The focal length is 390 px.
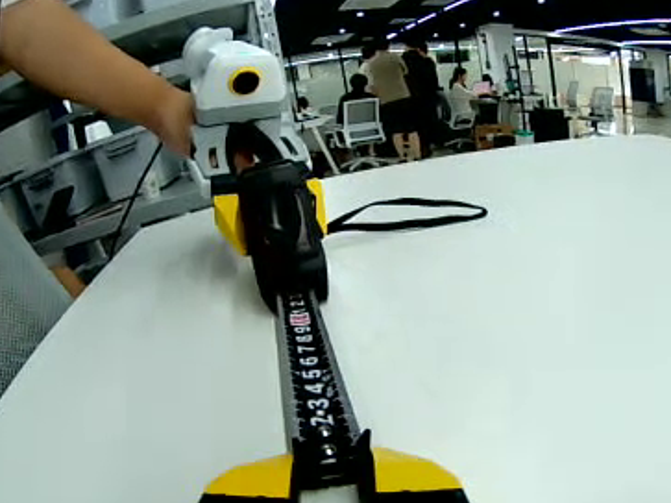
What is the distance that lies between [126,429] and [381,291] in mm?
166

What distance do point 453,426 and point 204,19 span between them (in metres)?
1.19

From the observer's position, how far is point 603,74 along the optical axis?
15.780 feet

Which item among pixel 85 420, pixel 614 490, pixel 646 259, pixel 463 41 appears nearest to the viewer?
pixel 614 490

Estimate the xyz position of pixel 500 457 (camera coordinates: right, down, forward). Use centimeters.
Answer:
(5.6, 6.9, 11.1)

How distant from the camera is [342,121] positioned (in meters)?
4.27

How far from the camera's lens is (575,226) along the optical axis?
28.0 centimetres

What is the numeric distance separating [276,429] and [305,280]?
0.10 meters

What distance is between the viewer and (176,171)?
134.3 cm

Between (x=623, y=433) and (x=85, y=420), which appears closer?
(x=623, y=433)

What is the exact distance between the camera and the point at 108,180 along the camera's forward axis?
1.19 m

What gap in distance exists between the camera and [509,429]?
121mm

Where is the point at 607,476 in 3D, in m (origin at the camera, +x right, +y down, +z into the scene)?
(0.089, 0.072, 0.088)

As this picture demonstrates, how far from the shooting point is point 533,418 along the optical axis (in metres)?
0.12

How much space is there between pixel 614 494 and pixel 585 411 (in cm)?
4.0

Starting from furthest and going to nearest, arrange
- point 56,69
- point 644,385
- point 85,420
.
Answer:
point 56,69 > point 85,420 > point 644,385

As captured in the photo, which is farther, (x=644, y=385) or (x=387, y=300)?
(x=387, y=300)

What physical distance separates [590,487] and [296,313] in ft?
0.53

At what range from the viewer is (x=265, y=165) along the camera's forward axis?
0.24 m

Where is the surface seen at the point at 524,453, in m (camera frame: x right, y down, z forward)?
(0.065, 0.068, 0.109)

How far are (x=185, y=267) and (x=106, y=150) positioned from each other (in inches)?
42.43

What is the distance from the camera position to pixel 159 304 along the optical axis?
0.28 m
